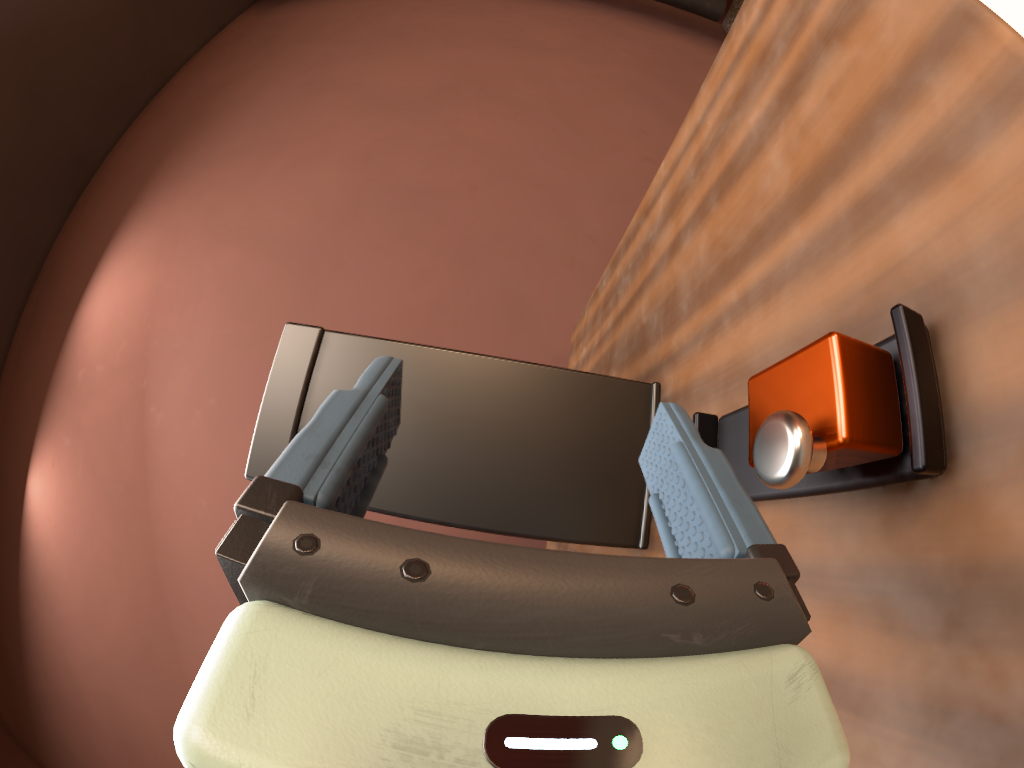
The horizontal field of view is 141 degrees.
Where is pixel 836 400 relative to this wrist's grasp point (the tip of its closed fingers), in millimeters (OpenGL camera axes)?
(86, 6, 60)

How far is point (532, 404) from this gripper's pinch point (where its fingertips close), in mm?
174

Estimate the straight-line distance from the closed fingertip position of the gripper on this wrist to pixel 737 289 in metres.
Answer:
0.17

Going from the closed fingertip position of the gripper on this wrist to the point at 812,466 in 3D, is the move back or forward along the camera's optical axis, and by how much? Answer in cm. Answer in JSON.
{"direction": "back", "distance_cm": 5.8}

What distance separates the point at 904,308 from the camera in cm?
8.5

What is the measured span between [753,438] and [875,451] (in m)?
0.05

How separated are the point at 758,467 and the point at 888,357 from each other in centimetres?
6.3

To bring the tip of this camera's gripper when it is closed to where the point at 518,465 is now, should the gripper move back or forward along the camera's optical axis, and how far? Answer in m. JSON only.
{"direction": "forward", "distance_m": 0.159}

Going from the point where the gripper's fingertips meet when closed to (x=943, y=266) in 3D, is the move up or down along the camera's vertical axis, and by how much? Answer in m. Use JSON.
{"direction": "up", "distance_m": 0.050}

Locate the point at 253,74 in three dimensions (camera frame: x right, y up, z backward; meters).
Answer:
(-1.068, 1.278, -1.143)

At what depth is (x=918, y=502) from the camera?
0.278 feet

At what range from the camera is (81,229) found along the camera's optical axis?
0.88 metres

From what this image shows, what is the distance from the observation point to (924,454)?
0.07m

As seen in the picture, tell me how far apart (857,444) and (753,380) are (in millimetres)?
54

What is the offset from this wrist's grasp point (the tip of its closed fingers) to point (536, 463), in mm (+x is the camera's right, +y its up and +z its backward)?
(13, -50, -161)

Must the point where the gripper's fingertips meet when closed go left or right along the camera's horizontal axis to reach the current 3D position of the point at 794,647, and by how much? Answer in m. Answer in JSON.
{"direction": "right", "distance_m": 0.041}

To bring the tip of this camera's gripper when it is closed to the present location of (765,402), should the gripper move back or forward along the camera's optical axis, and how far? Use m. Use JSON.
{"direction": "back", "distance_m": 0.025}

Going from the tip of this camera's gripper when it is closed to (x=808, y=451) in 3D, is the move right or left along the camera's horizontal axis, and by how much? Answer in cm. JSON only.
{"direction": "right", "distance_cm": 7.0}

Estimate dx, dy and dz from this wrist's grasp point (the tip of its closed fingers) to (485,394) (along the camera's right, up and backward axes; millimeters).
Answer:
(-27, 3, -173)

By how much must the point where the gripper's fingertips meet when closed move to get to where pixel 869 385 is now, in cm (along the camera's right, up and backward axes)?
(10.2, 1.0, 6.0)
